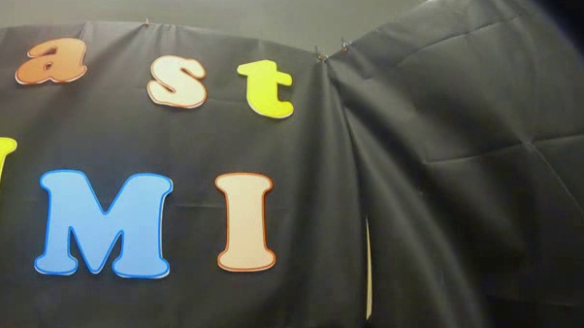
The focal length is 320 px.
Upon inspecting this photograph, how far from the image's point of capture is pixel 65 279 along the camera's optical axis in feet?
1.599

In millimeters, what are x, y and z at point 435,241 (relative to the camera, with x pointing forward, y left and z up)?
(745, -398, -189)

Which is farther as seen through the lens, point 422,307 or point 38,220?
point 422,307

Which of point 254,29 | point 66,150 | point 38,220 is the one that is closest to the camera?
point 38,220

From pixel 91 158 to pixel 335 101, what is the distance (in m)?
0.818

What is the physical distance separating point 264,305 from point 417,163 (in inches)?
24.24

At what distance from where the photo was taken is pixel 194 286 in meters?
0.634

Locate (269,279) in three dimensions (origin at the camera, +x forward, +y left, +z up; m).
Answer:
(0.733, 0.047, -0.327)

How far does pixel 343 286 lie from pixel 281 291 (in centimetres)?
18.6

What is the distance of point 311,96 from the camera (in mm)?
1078

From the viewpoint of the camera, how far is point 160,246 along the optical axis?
628 millimetres

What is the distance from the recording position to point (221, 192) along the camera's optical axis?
30.08 inches

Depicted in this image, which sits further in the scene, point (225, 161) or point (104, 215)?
point (225, 161)

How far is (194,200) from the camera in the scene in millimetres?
718

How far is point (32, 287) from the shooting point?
438mm

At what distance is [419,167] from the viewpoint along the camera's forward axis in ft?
2.783

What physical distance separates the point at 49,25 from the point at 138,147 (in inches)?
27.27

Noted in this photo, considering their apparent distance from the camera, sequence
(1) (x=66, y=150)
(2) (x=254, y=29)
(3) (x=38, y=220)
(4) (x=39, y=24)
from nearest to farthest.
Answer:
(3) (x=38, y=220) < (1) (x=66, y=150) < (4) (x=39, y=24) < (2) (x=254, y=29)

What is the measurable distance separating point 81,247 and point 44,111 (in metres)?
0.443

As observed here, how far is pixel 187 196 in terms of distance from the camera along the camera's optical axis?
71.3 centimetres

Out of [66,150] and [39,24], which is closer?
[66,150]

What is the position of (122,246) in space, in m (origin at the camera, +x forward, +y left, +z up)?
(0.584, 0.370, -0.200)

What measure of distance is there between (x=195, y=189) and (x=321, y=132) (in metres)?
0.478
